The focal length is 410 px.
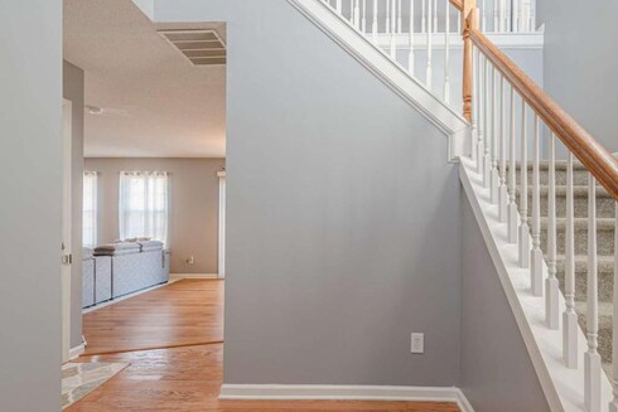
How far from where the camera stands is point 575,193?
87.6 inches

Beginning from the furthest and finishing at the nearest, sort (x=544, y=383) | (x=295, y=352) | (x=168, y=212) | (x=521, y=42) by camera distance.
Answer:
(x=168, y=212) > (x=521, y=42) > (x=295, y=352) > (x=544, y=383)

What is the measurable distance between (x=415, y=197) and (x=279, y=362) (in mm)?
1351

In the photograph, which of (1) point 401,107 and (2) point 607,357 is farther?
(1) point 401,107

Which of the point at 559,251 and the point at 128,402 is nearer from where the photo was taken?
the point at 559,251

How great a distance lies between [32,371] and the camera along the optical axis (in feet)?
5.61

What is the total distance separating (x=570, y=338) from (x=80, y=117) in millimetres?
3976

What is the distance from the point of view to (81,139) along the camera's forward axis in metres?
3.74

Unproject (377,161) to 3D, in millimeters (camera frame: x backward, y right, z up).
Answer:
(-2565, 443, 280)

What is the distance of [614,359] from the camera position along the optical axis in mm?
1048

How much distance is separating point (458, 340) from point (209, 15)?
2589mm

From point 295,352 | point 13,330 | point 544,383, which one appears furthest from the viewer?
point 295,352

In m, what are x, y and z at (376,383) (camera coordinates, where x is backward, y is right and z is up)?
(-2.51, 0.43, -1.12)

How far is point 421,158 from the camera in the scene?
2.53 m

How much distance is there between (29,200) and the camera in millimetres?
1732

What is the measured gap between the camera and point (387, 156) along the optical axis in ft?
8.39

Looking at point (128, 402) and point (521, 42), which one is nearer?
point (128, 402)

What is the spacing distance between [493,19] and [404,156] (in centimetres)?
239

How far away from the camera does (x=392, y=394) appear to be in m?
2.48

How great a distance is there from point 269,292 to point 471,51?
6.39ft

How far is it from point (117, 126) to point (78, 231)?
2982 mm

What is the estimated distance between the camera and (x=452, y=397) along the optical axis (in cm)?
244

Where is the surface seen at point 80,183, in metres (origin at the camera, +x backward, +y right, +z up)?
(-3.78, -2.01, 0.20)
